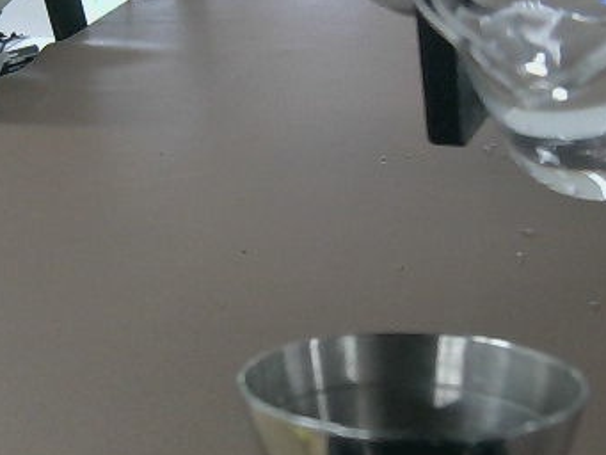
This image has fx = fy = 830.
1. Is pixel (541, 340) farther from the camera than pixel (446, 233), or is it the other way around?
Pixel (446, 233).
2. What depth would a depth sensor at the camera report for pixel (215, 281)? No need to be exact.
18 in.
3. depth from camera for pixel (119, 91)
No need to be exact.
30 in.
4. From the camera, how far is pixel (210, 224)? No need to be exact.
21 in.
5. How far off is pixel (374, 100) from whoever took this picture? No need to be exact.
27 in.
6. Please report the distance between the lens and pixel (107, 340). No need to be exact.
17 in.
